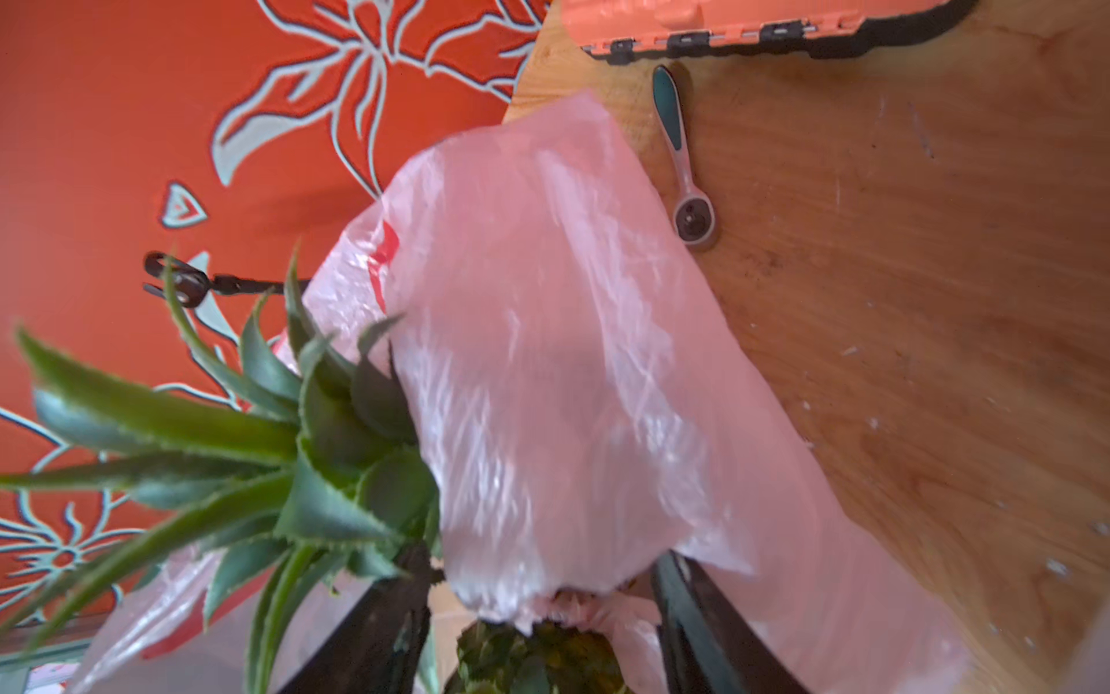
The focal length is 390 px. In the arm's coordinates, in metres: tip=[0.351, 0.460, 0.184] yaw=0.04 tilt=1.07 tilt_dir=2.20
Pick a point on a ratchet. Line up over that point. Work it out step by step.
Ratchet: pixel (685, 180)
Where the gripper would land: (765, 525)
Gap right in the image ≈ -0.010 m
Gap up in the image ≈ 0.204 m
Image right, in the arm's axes = (cos(yaw), sin(yaw)) = (cos(0.04), sin(0.04)) = (0.999, 0.040)
Image up, in the arm's axes = (-sin(yaw), cos(yaw)) = (-0.040, 0.999)
Move = gap right · image right + gap up · image up = -0.010 · (0.999, 0.040) + 0.204 · (-0.040, 0.999) = (-0.018, 0.203) m
Target = tip + move = (0.351, 0.460) + (-0.018, 0.203) = (0.333, 0.663) m
Length of the move = √((-0.018)² + 0.203²) = 0.204 m
Already lined up (within 0.02 m)? 0.204 ≥ 0.02, so no
